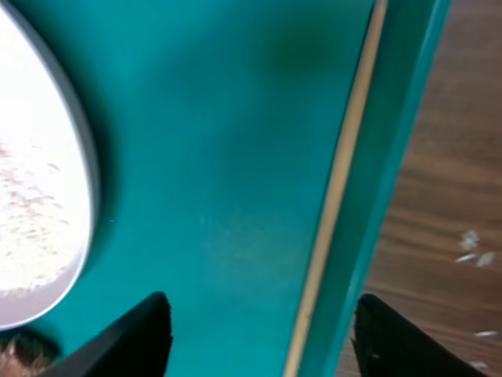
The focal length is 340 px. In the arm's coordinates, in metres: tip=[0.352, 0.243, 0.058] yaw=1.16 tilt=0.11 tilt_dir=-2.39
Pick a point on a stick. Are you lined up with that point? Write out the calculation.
Stick: at (335, 197)
Spot straight below the gripper: (276, 212)
Offset right in the picture ≈ 0.025 m
Offset up in the picture ≈ 0.009 m
Picture right, in the arm's axes = (cos(yaw), sin(yaw)) = (cos(1.16), sin(1.16)) = (0.399, 0.917)
Picture up, in the arm's axes = (-sin(yaw), cos(yaw)) = (-0.917, 0.399)
Move = offset right × picture right + offset up × picture up = 0.025 × (0.399, 0.917) + 0.009 × (-0.917, 0.399) = (0.002, 0.027) m
Goal = tip + move = (0.352, 0.243) + (0.002, 0.027) = (0.354, 0.270) m
Length of the move = √(0.002² + 0.027²) = 0.027 m
Lined up (within 0.02 m)? 0.027 ≥ 0.02, so no
